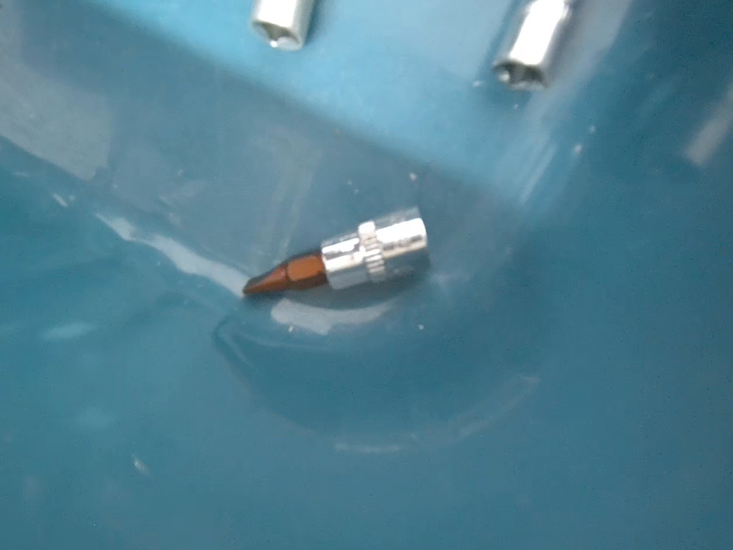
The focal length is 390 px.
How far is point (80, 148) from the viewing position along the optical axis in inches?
3.16

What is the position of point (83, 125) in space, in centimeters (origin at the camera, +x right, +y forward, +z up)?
(-6.3, 8.0, 3.1)

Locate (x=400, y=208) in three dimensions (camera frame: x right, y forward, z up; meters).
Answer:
(0.006, 0.083, 0.013)

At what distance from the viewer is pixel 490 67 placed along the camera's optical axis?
7.9 centimetres

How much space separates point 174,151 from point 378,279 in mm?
52

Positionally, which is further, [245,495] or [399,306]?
[399,306]

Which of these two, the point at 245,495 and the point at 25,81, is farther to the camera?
the point at 25,81

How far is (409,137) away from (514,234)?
0.091 feet

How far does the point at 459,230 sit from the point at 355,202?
0.072ft

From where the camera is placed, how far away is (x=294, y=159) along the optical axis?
0.08m

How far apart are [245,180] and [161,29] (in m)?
0.03

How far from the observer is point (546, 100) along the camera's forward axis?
0.08 m

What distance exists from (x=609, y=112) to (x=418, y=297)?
0.04 meters

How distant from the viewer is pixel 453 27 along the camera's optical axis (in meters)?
0.08

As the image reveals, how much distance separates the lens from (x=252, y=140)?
0.268 feet

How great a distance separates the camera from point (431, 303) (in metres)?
0.08

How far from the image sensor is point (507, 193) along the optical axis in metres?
0.08

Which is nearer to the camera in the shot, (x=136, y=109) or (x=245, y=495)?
(x=245, y=495)

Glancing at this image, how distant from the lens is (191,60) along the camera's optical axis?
79 mm

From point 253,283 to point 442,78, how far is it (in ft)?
0.17

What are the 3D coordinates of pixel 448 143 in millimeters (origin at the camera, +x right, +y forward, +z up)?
(16, 82, 24)
